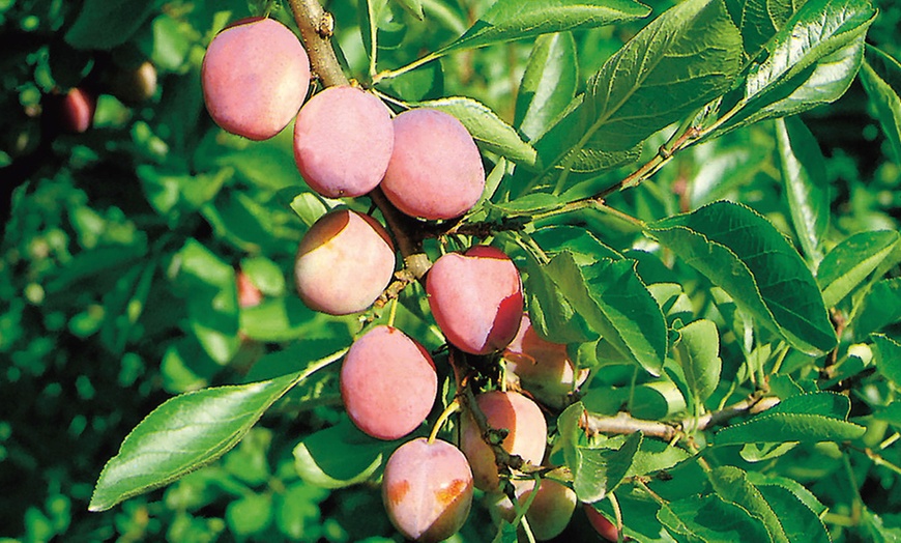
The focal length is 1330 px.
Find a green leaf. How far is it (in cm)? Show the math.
Location: (189, 434)
Endpoints: (91, 496), (344, 351)
Size in pixels = √((344 − 91)² + (496 − 351)²) = 292 px
Real size ≈ 10.0 cm
Distance = focal length × real size / size in pixels = 1330 × 10.0 / 292 = 45.5 cm
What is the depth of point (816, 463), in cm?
62.6
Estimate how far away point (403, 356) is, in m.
0.467
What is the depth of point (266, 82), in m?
0.445
